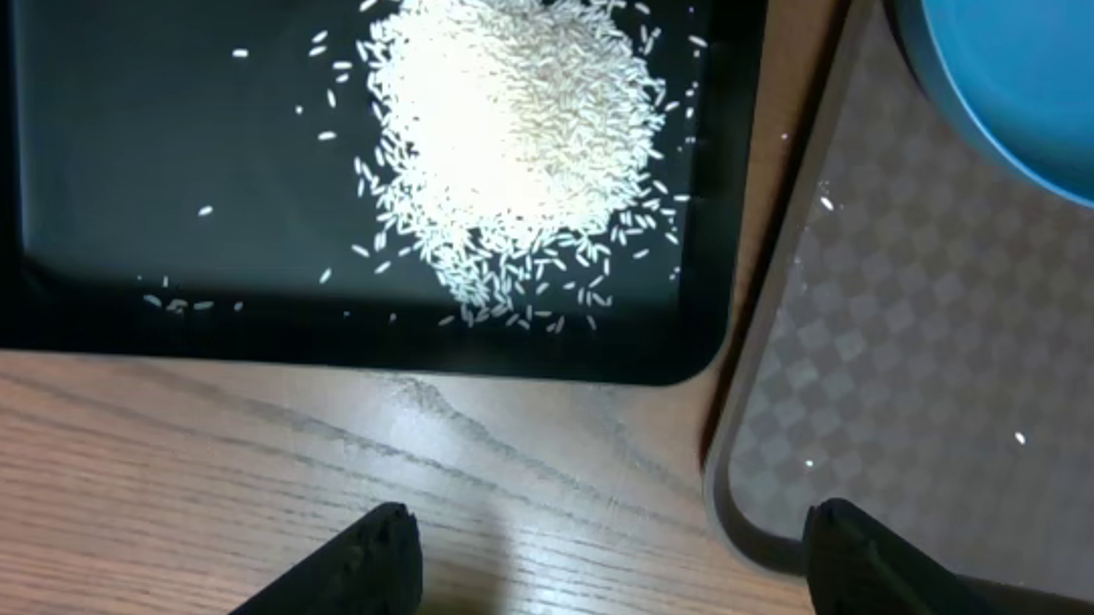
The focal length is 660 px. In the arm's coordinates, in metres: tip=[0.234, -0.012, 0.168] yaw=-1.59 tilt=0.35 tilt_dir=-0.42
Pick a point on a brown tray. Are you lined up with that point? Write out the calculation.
Brown tray: at (991, 385)
Spot straight below the gripper: (543, 328)
Error right in the picture ≈ 0.205 m
Error up in the picture ≈ -0.028 m
Picture right, in the arm's axes = (cos(yaw), sin(yaw)) = (cos(-1.59), sin(-1.59)) = (-0.019, -1.000)
Picture up, in the arm's axes = (-sin(yaw), cos(yaw)) = (1.000, -0.019)
Move = error right * picture right + error up * picture up = 0.205 * (-0.019, -1.000) + (-0.028) * (1.000, -0.019) = (-0.032, -0.204) m
Goal = tip + move = (0.234, -0.012) + (-0.032, -0.204) = (0.202, -0.216) m
Distance to move = sqrt((-0.032)^2 + (-0.204)^2) = 0.206 m
Lined up (within 0.02 m)? 0.206 >= 0.02, so no
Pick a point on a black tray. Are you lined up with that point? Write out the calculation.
Black tray: at (128, 128)
Spot straight below the gripper: (543, 328)
Error right in the picture ≈ -0.151 m
Error up in the picture ≈ 0.075 m
Picture right, in the arm's axes = (cos(yaw), sin(yaw)) = (cos(-1.59), sin(-1.59)) = (-0.019, -1.000)
Picture up, in the arm's axes = (-sin(yaw), cos(yaw)) = (1.000, -0.019)
Move = error right * picture right + error up * picture up = -0.151 * (-0.019, -1.000) + 0.075 * (1.000, -0.019) = (0.078, 0.150) m
Goal = tip + move = (0.234, -0.012) + (0.078, 0.150) = (0.312, 0.138) m
Distance to move = sqrt(0.078^2 + 0.150^2) = 0.169 m
Lined up (within 0.02 m)? 0.169 >= 0.02, so no
